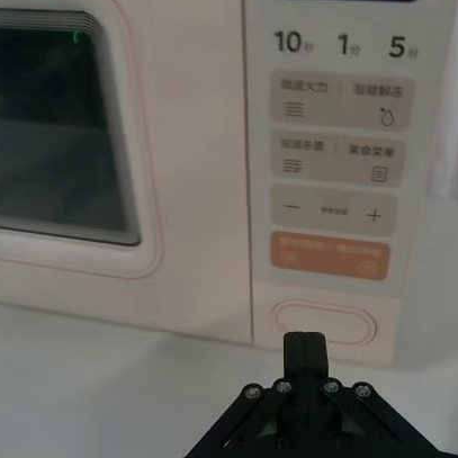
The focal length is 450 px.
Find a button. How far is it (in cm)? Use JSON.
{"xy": [326, 323], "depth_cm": 24.1}
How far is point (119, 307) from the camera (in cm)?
27.0
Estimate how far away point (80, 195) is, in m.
0.238
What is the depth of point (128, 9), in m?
0.180
